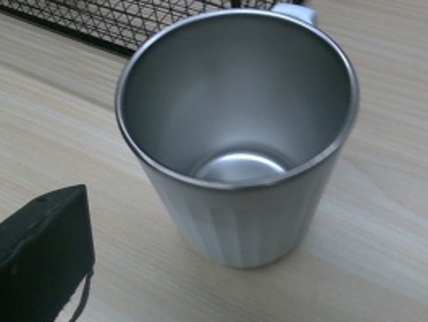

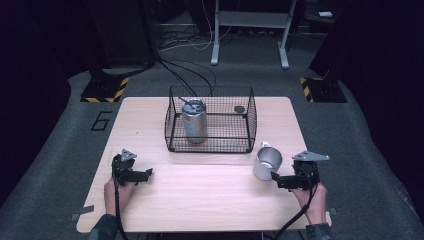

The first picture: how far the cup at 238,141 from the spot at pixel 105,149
96 millimeters
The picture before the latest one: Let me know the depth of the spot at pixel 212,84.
180 millimeters
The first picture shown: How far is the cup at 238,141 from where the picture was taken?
210 millimeters
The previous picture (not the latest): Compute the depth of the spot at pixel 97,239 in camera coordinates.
212 millimeters
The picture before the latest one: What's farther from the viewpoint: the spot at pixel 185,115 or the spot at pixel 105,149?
The spot at pixel 105,149
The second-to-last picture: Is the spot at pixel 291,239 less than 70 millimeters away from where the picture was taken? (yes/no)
No
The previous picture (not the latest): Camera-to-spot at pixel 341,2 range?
308 millimeters
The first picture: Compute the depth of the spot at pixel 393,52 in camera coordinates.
270 millimeters
